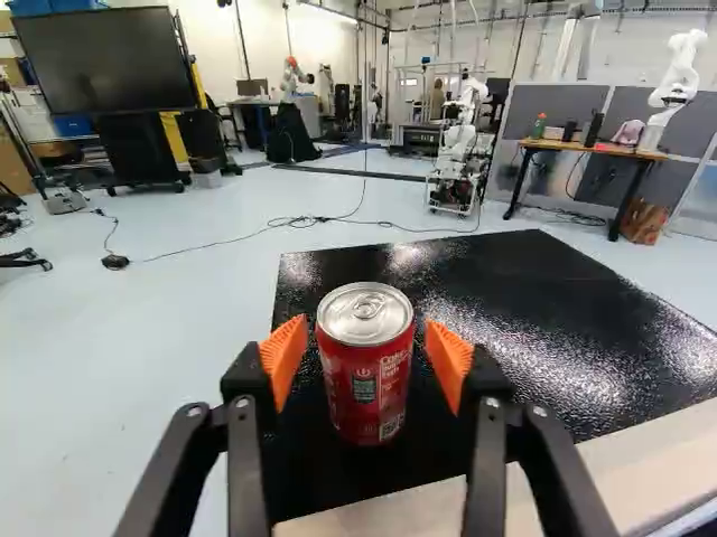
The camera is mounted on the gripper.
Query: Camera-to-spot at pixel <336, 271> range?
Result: 0.39 metres
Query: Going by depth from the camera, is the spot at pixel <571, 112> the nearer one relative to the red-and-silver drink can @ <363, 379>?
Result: nope
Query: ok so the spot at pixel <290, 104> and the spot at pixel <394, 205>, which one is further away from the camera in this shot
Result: the spot at pixel <290, 104>
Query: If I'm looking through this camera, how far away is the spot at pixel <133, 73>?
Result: 2.56 metres
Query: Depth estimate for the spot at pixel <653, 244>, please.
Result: 2.28 metres
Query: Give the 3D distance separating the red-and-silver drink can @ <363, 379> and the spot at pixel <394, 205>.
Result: 3.07 metres
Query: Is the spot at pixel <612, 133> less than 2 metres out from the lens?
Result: nope
